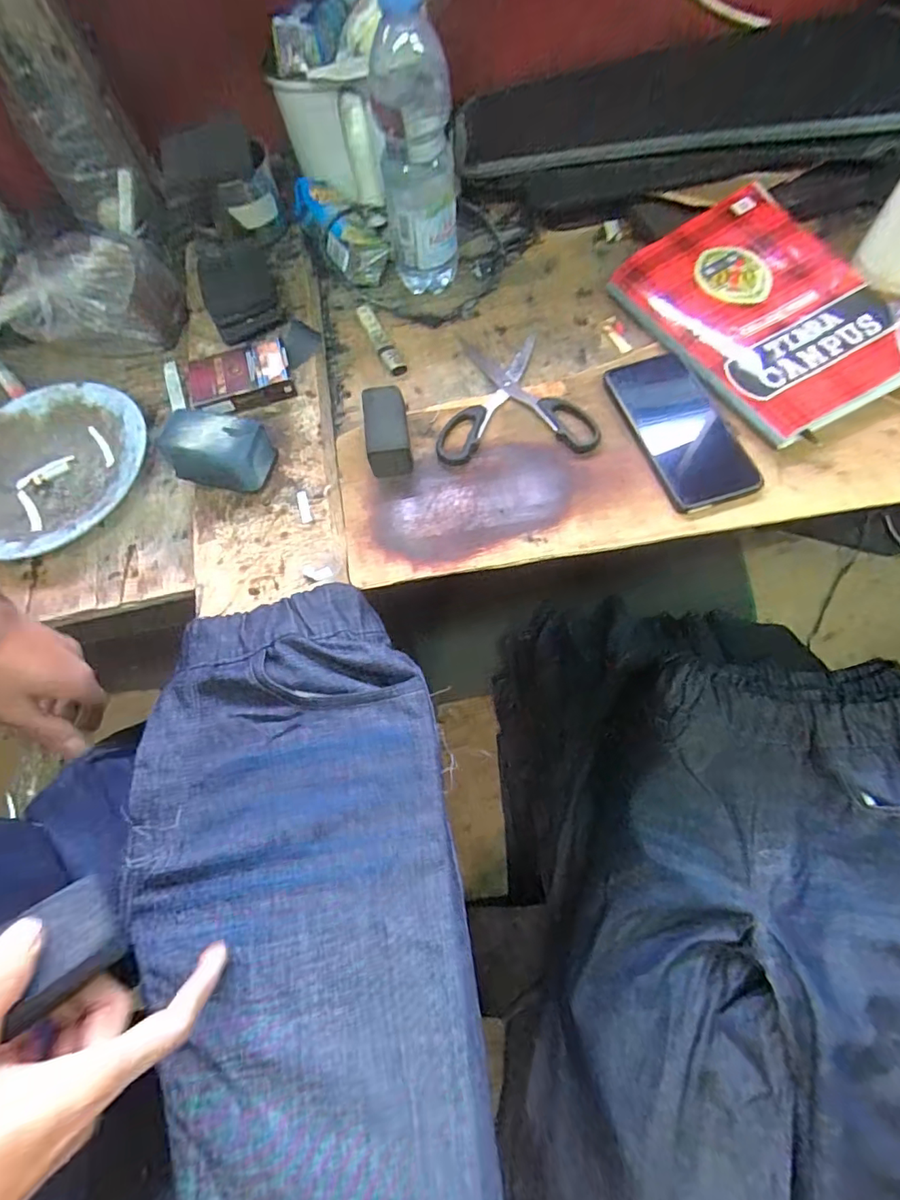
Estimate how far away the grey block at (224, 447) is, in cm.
47.8
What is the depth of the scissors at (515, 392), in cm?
52.6
